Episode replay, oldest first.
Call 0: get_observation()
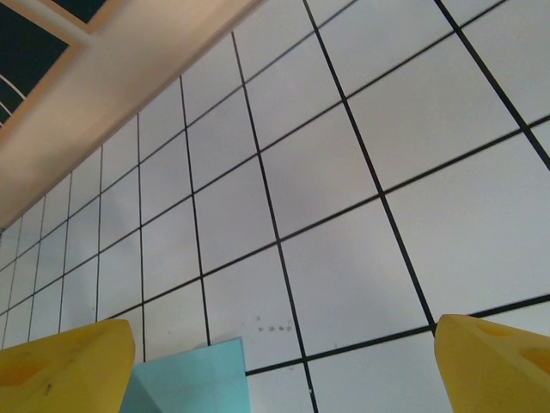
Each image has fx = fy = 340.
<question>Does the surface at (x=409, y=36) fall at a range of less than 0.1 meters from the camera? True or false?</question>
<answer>False.</answer>
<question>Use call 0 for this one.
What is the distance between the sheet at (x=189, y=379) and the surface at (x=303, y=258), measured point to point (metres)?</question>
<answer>0.167 meters.</answer>
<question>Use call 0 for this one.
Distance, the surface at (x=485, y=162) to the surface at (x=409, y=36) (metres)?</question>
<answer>0.132 meters.</answer>
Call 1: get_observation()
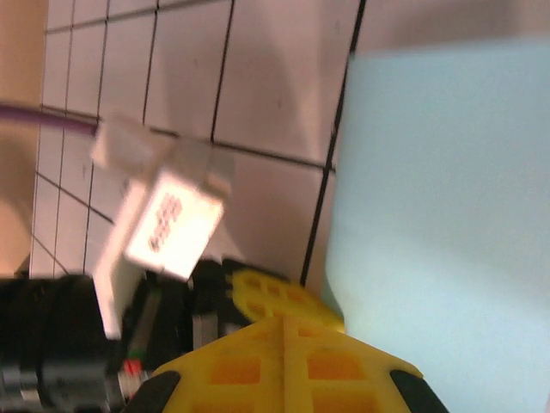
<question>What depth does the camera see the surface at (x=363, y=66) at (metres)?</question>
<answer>0.165 meters.</answer>
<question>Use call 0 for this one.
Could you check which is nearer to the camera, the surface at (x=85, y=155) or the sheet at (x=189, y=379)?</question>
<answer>The sheet at (x=189, y=379).</answer>
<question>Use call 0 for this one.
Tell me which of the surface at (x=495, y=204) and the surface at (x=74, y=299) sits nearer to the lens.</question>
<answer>The surface at (x=495, y=204).</answer>
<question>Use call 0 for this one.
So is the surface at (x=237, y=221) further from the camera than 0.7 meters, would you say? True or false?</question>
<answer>False.</answer>
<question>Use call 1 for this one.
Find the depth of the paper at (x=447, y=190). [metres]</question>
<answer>0.143 meters.</answer>
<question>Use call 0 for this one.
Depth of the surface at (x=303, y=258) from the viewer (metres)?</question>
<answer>0.289 meters.</answer>
